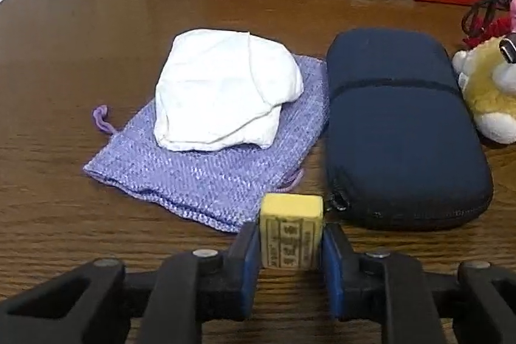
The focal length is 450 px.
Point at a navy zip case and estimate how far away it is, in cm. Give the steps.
Pixel: (402, 124)
Opposite edges: (325, 129), (475, 129)
Apparent span = 475 - 325 = 150 px
True span: about 6.9 cm
Depth = focal length * true span / apparent span = 450 * 6.9 / 150 = 20.7 cm
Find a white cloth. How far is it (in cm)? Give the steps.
Pixel: (224, 90)
Opposite edges: (155, 90), (303, 90)
Apparent span = 303 - 155 = 148 px
True span: about 7.9 cm
Depth = focal length * true span / apparent span = 450 * 7.9 / 148 = 24.0 cm
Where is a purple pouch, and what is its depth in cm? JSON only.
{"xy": [209, 158], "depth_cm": 20.3}
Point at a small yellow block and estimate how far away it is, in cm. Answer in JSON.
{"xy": [292, 230], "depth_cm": 14.4}
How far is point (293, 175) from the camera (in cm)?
20.0
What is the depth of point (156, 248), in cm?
17.1
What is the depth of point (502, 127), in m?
0.214
